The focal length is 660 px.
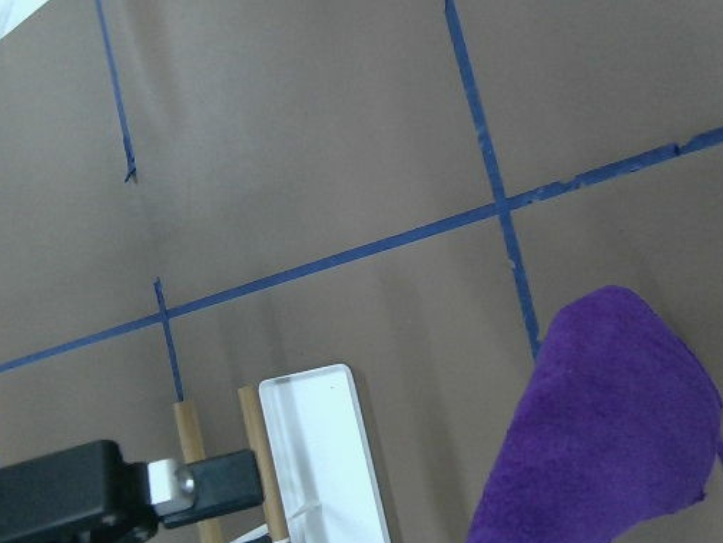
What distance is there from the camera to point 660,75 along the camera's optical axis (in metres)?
0.438

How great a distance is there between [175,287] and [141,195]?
0.366 feet

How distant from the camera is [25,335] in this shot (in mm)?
890

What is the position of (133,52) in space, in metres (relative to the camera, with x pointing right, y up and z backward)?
(-0.245, 0.237, -0.741)

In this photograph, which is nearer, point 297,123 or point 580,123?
point 580,123

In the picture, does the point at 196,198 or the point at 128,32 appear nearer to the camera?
the point at 196,198

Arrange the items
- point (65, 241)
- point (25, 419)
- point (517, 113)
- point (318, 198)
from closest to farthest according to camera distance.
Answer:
point (517, 113)
point (318, 198)
point (65, 241)
point (25, 419)

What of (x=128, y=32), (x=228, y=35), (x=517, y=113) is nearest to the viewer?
(x=517, y=113)

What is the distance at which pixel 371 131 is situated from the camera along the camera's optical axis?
571mm

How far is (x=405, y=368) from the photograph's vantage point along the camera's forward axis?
0.560 m

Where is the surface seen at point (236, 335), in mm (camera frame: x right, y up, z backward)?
(-125, -65, -672)

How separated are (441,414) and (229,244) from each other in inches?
10.95

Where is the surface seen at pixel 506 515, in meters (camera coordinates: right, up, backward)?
(0.047, -0.080, -0.212)

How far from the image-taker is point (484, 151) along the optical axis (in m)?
0.512

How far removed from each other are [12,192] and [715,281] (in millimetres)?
836

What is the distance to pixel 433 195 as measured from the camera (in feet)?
1.768

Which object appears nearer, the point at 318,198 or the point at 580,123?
the point at 580,123

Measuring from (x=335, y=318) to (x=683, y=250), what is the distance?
11.70 inches

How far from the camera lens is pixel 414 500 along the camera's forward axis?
0.559 metres

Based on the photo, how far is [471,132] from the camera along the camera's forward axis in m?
0.518

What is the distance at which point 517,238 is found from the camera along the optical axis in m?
0.499

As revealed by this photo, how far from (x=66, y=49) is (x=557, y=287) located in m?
0.650

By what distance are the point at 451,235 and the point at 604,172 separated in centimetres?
12.8
